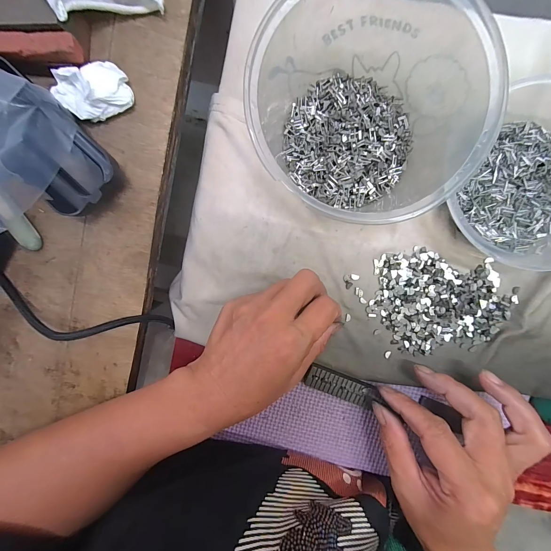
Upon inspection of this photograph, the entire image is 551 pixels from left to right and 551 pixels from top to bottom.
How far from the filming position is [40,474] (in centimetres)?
17.2

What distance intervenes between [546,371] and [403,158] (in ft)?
0.658

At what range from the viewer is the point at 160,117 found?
0.198 meters

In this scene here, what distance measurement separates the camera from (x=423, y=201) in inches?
6.14

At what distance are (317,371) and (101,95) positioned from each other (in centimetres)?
25.2

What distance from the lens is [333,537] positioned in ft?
0.579

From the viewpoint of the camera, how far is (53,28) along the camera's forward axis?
0.168 meters

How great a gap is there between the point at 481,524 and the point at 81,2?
1.308ft

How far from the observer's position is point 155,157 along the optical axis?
20.1 centimetres

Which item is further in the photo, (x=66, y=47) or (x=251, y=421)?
(x=251, y=421)

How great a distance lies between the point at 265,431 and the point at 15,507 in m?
0.168

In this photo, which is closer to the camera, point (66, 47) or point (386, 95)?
point (66, 47)

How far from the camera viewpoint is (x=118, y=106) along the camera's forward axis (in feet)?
0.620

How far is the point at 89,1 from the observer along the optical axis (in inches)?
6.87

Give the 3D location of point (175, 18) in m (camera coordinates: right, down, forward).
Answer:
(-0.069, -0.178, 0.191)

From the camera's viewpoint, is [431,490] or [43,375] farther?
[43,375]

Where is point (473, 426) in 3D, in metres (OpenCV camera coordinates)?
(0.130, 0.100, 0.182)

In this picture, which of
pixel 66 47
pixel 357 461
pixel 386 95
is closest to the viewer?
pixel 66 47

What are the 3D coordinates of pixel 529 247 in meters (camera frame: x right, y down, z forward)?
(0.188, -0.021, 0.204)

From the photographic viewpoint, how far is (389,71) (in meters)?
0.220

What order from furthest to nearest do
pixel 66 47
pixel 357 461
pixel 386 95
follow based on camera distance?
1. pixel 357 461
2. pixel 386 95
3. pixel 66 47

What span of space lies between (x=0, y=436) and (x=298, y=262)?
0.285 m

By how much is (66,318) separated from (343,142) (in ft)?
0.825
